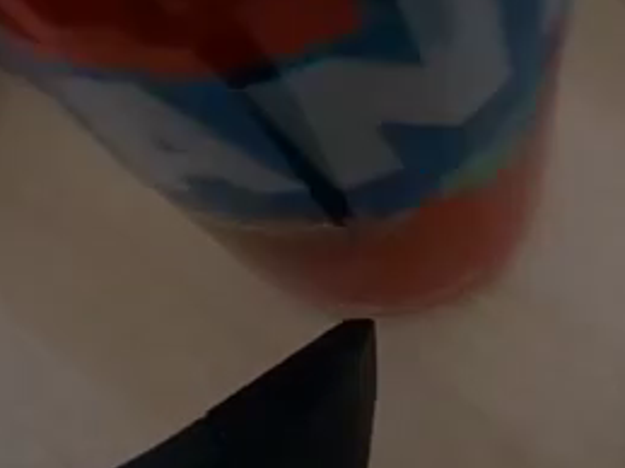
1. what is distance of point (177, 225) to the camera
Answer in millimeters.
163 millimeters
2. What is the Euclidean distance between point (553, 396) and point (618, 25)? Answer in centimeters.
7.8 centimeters
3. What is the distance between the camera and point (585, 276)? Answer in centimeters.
14.1 centimeters
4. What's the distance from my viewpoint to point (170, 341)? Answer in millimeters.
156 millimeters
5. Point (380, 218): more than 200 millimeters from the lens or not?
no
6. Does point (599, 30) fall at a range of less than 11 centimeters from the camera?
no
